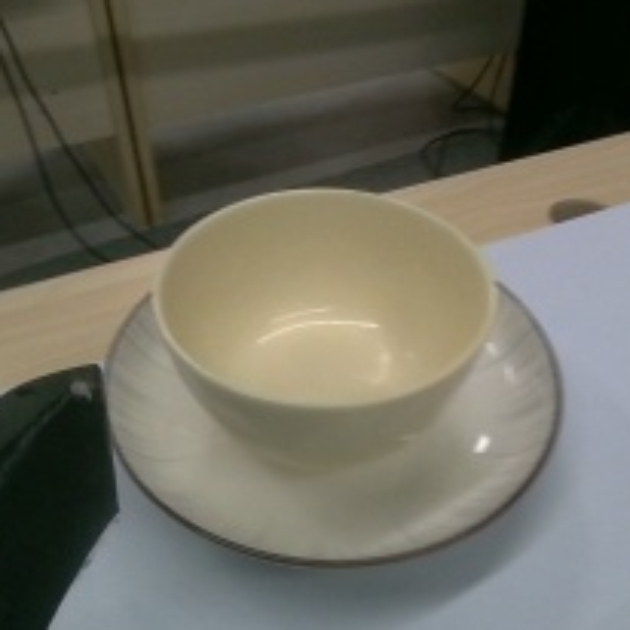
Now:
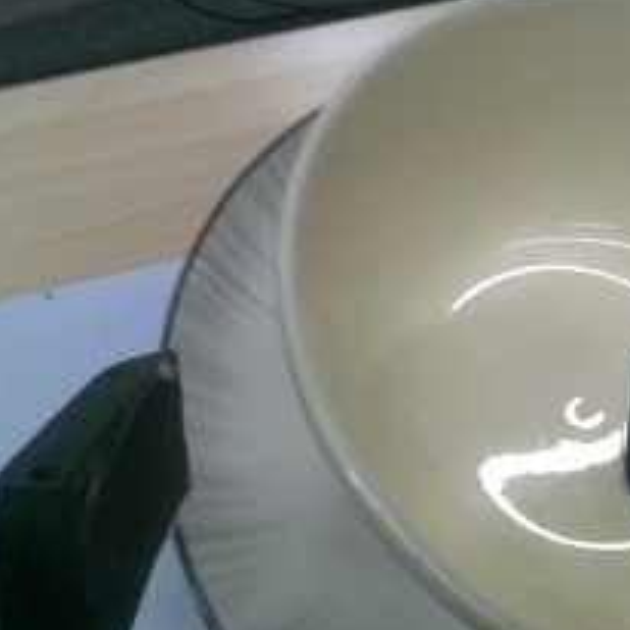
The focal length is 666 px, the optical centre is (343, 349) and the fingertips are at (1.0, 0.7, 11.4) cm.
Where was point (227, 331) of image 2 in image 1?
[139, 375]
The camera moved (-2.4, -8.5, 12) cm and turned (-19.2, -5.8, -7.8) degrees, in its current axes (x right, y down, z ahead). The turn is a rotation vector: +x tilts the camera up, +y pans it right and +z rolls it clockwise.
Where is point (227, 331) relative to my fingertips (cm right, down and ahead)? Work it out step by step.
Match in image 1: (139, 375)
Lens distortion: small
Without the rotation = (139, 375) rotated by (19.2, 5.8, 7.8) degrees = (217, 124)
Parallax in y = 124 - 331 = -207 px
Pixels from centre = 124 - 349 = -225 px
Depth = (focal length * move down - pixels from centre * move ahead) / parallax = (666 * (-8.5) - (-225) * 12) / (-207) = (-5661 - (-2700)) / (-207) = -2961 / (-207) = 14.3 cm
Right of the camera = (x - centre x) * depth / focal length = (227 - 343) * 14.3 / 666 = -2.5 cm
Down from the camera = (y - centre y) * depth / focal length = (331 - 349) * 14.3 / 666 = -0.4 cm
Offset = (right, down, depth) - fingertips = (-2.5, -0.4, 14.3) - (1.0, 0.7, 11.4) = (-3.5, -1.1, 2.9) cm
Would the fingertips close on that exact spot? no
